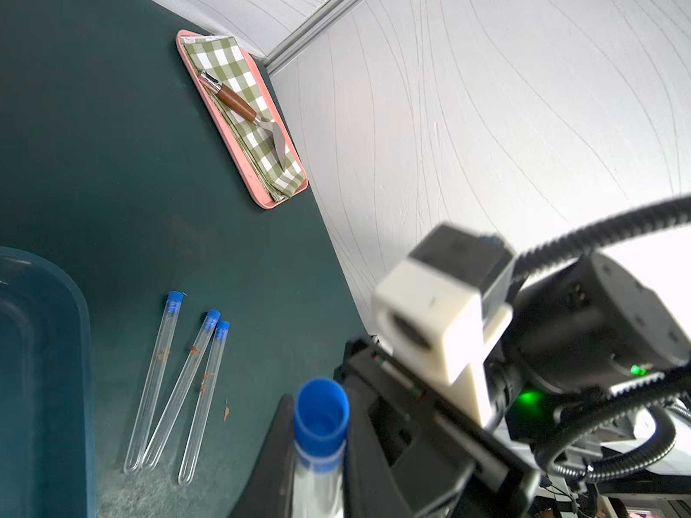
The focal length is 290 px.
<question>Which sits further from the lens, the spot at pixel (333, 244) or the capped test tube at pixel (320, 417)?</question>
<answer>the spot at pixel (333, 244)</answer>
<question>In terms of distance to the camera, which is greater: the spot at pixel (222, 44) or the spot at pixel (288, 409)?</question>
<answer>the spot at pixel (222, 44)</answer>
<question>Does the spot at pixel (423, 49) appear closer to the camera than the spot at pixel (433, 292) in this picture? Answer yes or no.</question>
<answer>no</answer>
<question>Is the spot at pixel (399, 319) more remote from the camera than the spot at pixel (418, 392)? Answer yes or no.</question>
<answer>no</answer>
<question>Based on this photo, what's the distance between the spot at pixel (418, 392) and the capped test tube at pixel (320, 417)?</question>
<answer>~0.093 m</answer>
